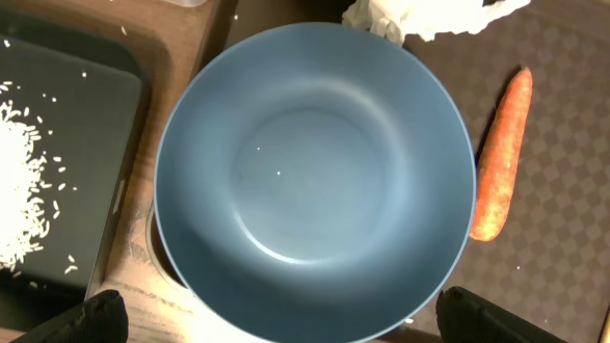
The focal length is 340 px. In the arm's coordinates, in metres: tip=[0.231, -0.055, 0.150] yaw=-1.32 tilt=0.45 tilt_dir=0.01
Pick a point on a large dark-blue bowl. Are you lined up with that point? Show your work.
Large dark-blue bowl: at (315, 176)
Going straight down, the gripper lands at: (254, 228)
Error right in the image ≈ 0.045 m
Error up in the image ≈ 0.039 m
Image right, in the arm's axes = (cos(yaw), sin(yaw)) = (cos(-1.32), sin(-1.32)) = (0.248, -0.969)
Image up, in the arm's axes = (-sin(yaw), cos(yaw)) = (0.969, 0.248)
Move = error right * image right + error up * image up = 0.045 * (0.248, -0.969) + 0.039 * (0.969, 0.248) = (0.049, -0.034) m
Target = tip + move = (0.231, -0.055) + (0.049, -0.034) = (0.280, -0.089) m
Length of the move = sqrt(0.049^2 + (-0.034)^2) = 0.060 m
Lined up (within 0.02 m)? 0.060 >= 0.02, so no
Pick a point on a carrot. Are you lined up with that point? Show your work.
Carrot: at (498, 164)
Going straight down, the gripper lands at: (254, 228)
Error right in the image ≈ 0.176 m
Error up in the image ≈ 0.049 m
Image right, in the arm's axes = (cos(yaw), sin(yaw)) = (cos(-1.32), sin(-1.32)) = (0.248, -0.969)
Image up, in the arm's axes = (-sin(yaw), cos(yaw)) = (0.969, 0.248)
Move = error right * image right + error up * image up = 0.176 * (0.248, -0.969) + 0.049 * (0.969, 0.248) = (0.091, -0.158) m
Target = tip + move = (0.231, -0.055) + (0.091, -0.158) = (0.322, -0.213) m
Length of the move = sqrt(0.091^2 + (-0.158)^2) = 0.182 m
Lined up (within 0.02 m)? 0.182 >= 0.02, so no
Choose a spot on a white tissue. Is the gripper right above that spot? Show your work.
White tissue: at (396, 19)
Going straight down, the gripper lands at: (254, 228)
Error right in the image ≈ 0.097 m
Error up in the image ≈ 0.150 m
Image right, in the arm's axes = (cos(yaw), sin(yaw)) = (cos(-1.32), sin(-1.32)) = (0.248, -0.969)
Image up, in the arm's axes = (-sin(yaw), cos(yaw)) = (0.969, 0.248)
Move = error right * image right + error up * image up = 0.097 * (0.248, -0.969) + 0.150 * (0.969, 0.248) = (0.169, -0.057) m
Target = tip + move = (0.231, -0.055) + (0.169, -0.057) = (0.400, -0.112) m
Length of the move = sqrt(0.169^2 + (-0.057)^2) = 0.178 m
Lined up (within 0.02 m)? 0.178 >= 0.02, so no
